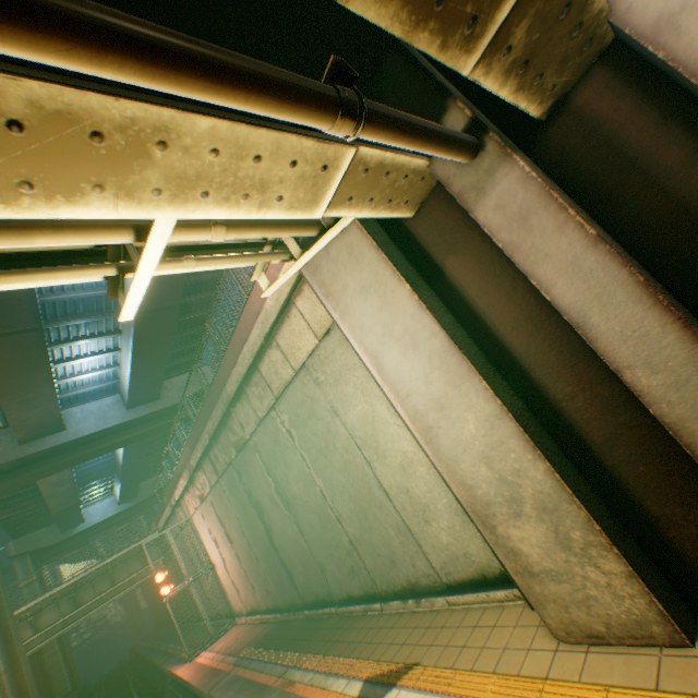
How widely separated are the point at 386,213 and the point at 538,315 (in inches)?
72.4

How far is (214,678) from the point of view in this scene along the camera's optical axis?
9836 mm

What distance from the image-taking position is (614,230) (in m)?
2.82

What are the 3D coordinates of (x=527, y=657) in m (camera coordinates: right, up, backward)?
(1.94, -3.35, -3.79)

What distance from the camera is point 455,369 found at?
3.75 metres

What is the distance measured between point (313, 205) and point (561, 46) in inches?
77.2

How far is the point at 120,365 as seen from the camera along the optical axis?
21.3m

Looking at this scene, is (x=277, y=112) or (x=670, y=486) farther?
(x=670, y=486)

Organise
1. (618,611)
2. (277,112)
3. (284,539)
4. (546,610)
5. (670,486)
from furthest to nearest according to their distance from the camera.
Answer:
1. (284,539)
2. (546,610)
3. (618,611)
4. (670,486)
5. (277,112)

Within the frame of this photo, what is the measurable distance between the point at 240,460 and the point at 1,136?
1036cm

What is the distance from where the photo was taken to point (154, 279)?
15383mm

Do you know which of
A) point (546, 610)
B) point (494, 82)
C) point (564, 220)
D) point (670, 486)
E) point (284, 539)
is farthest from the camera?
point (284, 539)

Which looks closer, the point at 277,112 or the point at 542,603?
the point at 277,112

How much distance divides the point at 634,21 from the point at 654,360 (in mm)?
2242

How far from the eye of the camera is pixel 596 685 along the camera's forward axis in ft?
9.95

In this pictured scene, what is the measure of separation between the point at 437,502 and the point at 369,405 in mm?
1869

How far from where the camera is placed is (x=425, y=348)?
12.9ft

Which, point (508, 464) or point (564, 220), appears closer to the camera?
point (564, 220)

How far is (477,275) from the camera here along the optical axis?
3.70 m

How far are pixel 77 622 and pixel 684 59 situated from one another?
108ft

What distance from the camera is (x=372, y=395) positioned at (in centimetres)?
595

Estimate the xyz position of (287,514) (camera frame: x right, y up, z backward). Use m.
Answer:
(-1.66, -4.44, -9.38)

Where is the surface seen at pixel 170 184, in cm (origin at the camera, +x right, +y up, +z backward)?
(-104, 96, -204)
